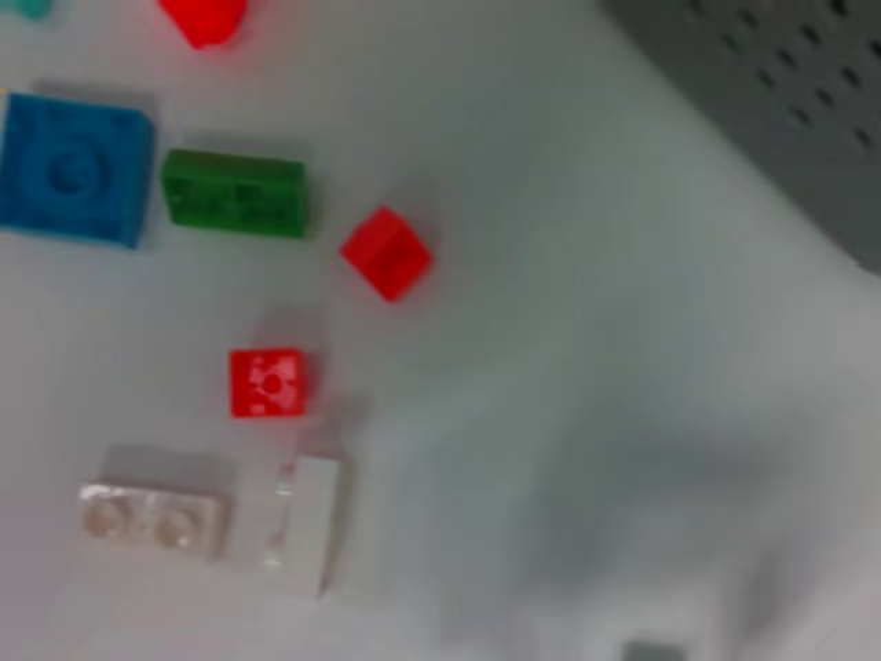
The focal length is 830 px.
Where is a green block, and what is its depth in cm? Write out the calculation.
Position in the image: (215, 192)
Edges: (162, 185), (307, 201)
Span in pixels = sqrt((307 - 162)^2 + (201 - 185)^2) = 146 px
Physical span: about 3.3 cm
Depth = focal length * physical span / span in pixels = 830 * 3.3 / 146 = 18.8 cm
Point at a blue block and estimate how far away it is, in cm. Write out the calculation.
Position in the image: (77, 159)
Edges: (65, 236), (84, 103)
Span in pixels = sqrt((84 - 65)^2 + (236 - 103)^2) = 134 px
Physical span: about 3.2 cm
Depth = focal length * physical span / span in pixels = 830 * 3.2 / 134 = 19.8 cm
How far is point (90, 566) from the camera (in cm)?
19.6
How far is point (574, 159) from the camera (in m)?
0.209
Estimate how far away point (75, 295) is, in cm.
20.2
